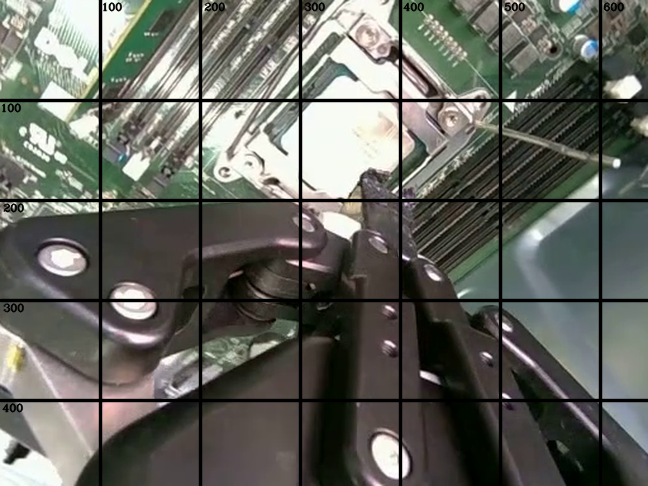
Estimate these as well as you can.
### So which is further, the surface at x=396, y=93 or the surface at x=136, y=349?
The surface at x=396, y=93.

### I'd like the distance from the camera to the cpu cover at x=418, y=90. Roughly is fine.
Looks like 19 cm.

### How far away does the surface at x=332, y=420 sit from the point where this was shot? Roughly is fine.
Its depth is about 7 cm.

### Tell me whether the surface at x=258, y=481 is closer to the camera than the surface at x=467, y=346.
Yes.

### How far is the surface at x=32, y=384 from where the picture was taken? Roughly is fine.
It's 7 cm away.

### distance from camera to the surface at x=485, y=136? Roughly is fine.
It's about 21 cm away.

